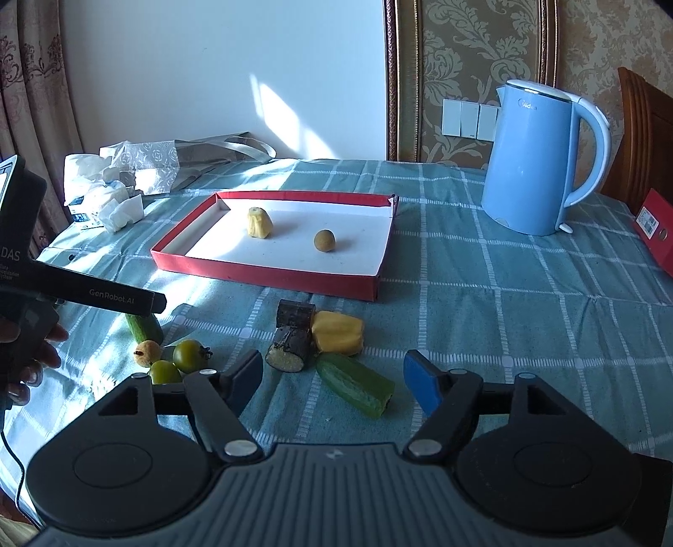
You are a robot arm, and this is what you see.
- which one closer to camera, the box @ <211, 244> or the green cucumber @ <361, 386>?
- The green cucumber
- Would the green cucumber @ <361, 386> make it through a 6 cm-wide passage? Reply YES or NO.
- YES
